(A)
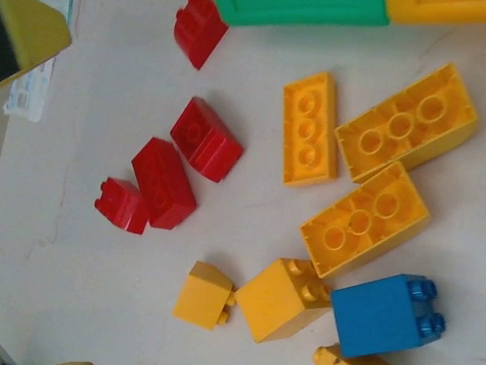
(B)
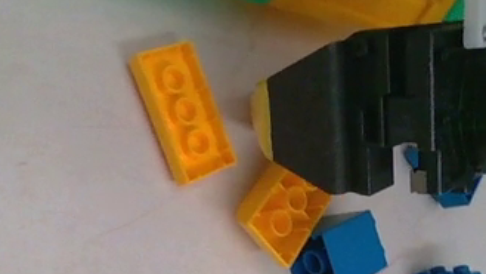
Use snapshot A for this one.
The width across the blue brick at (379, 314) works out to 3.2 centimeters.
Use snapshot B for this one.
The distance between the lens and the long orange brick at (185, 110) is 27.9 centimeters.
